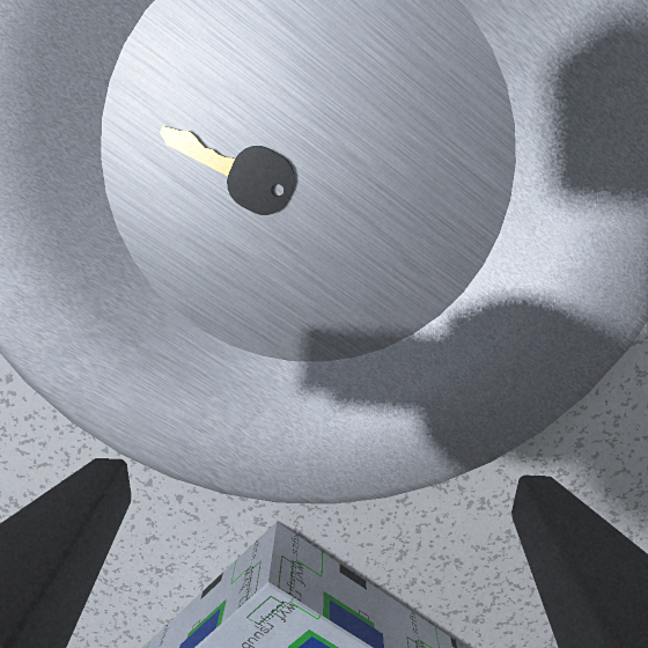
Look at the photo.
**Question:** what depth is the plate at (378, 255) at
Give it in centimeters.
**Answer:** 18.1 cm

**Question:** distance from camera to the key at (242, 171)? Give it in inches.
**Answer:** 6.6 in

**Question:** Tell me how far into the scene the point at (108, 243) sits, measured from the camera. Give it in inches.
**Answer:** 7.1 in

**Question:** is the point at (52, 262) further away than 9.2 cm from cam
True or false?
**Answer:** true

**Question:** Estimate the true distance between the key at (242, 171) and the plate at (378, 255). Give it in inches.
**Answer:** 2.0 in

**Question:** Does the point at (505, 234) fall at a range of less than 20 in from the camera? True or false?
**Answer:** true

